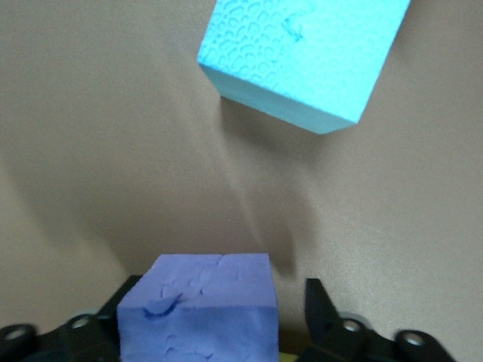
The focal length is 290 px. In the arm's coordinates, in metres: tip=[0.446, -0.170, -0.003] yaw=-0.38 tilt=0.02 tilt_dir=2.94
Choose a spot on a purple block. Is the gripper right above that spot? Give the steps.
Purple block: pixel (204, 302)
Spot straight below the gripper: (225, 294)
Gap right in the picture ~ -0.004 m
Gap up in the picture ~ 0.022 m, ignoring height (the point only appears below the landing spot because of the viewpoint)
Picture right, in the arm's axes = (cos(yaw), sin(yaw)) = (cos(-0.38), sin(-0.38)) = (0.929, -0.371)
Picture up, in the arm's axes = (-sin(yaw), cos(yaw)) = (0.371, 0.929)
Move = gap right * picture right + gap up * picture up = -0.004 * (0.929, -0.371) + 0.022 * (0.371, 0.929) = (0.004, 0.022) m
Goal = tip + move = (0.446, -0.170) + (0.004, 0.022) = (0.450, -0.148) m
Length of the move = sqrt(0.004**2 + 0.022**2) = 0.022 m
Lined up (within 0.02 m)? 0.022 >= 0.02, so no
